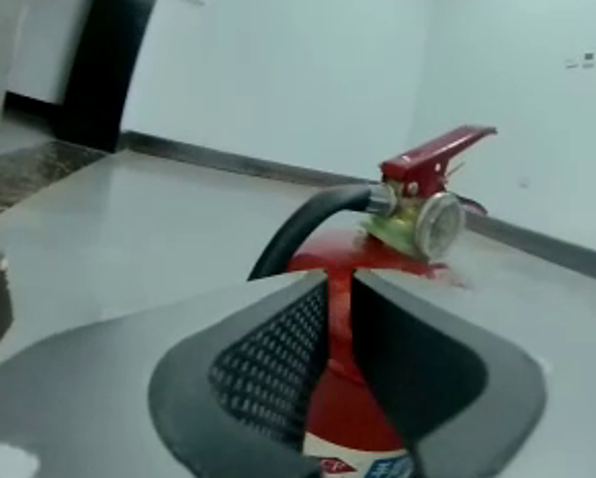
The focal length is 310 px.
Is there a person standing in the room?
No, there is nobody in view.
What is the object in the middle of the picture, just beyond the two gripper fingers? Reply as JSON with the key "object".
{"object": "fire extinguisher"}
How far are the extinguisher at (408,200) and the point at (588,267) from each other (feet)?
Roughly 6.6 ft
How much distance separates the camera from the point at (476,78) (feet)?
Roughly 6.6 ft
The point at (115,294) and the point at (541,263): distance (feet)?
Roughly 6.6 ft
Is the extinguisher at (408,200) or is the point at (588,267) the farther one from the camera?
The point at (588,267)
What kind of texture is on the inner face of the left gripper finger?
a raised, grid-like pattern
